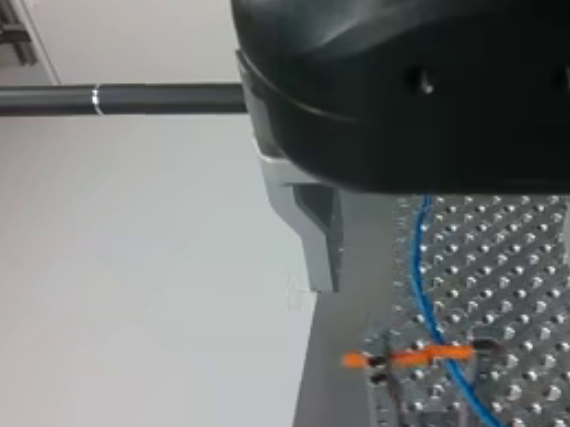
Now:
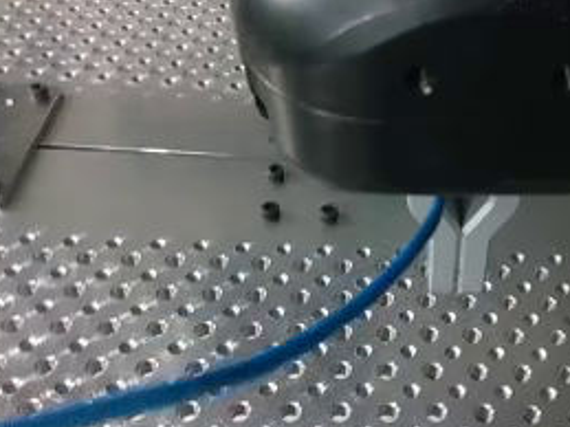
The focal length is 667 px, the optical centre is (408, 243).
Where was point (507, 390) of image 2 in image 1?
out of view
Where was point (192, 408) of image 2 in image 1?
out of view
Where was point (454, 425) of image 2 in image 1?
out of view
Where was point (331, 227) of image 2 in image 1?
out of view
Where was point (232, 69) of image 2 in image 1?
out of view
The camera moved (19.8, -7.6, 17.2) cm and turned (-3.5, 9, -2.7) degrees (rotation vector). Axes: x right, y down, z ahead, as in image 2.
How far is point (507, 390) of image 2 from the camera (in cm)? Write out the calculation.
In image 1: out of view, so can't triangulate
Estimated depth ≈ 29.1 cm
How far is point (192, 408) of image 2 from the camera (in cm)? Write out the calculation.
In image 1: out of view, so can't triangulate
Estimated depth ≈ 26.9 cm
